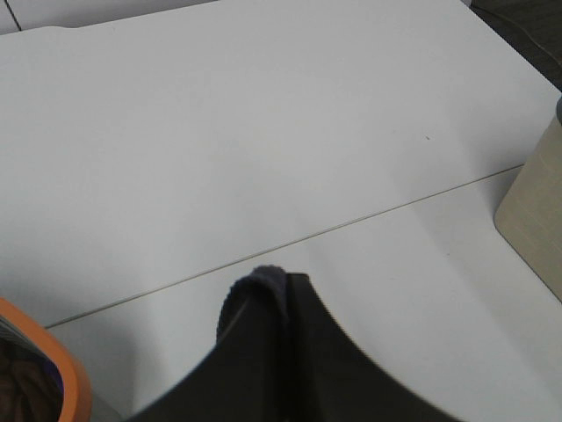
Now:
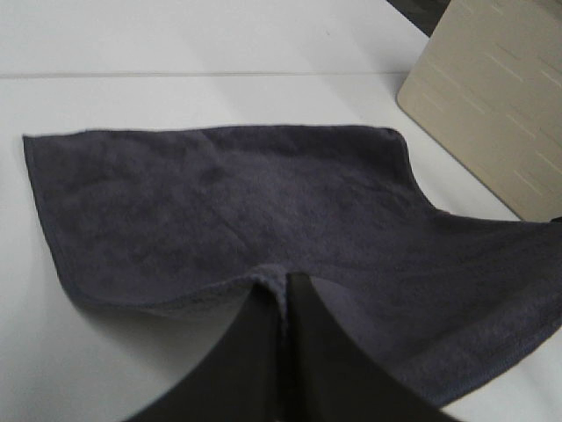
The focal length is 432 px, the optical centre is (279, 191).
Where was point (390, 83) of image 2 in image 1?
[491, 193]
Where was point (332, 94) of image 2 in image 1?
[420, 228]
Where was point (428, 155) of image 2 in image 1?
[518, 291]
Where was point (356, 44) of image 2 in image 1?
[461, 142]
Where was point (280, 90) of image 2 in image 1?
[368, 237]
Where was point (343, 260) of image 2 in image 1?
out of view
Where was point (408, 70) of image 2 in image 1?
[521, 163]
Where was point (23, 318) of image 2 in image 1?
out of view
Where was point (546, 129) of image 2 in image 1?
out of view
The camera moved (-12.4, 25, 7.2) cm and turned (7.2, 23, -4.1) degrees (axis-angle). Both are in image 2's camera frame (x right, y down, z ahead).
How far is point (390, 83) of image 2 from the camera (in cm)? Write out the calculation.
In image 1: (491, 193)
Lens distortion: small
With the camera's turn undone = (491, 193) rotated by (-7.2, -23, 4.1) degrees = (301, 253)
Parallax in y = 253 − 83 = 170 px
Pixels from centre = 253 − 191 = 62 px
Depth = (focal length × move down − pixels from centre × move ahead) / parallax = (432 × 25 − 62 × 7.2) / 170 = (10800 − 446.4) / 170 = 10353.6 / 170 = 60.9 cm
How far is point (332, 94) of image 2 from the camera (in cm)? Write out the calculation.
In image 1: (420, 228)
Lens distortion: small
With the camera's turn undone = (420, 228) rotated by (-7.2, -23, 4.1) degrees = (238, 285)
Parallax in y = 285 − 94 = 191 px
Pixels from centre = 285 − 191 = 94 px
Depth = (focal length × move down − pixels from centre × move ahead) / parallax = (432 × 25 − 94 × 7.2) / 191 = (10800 − 676.8) / 191 = 10123.2 / 191 = 53.0 cm
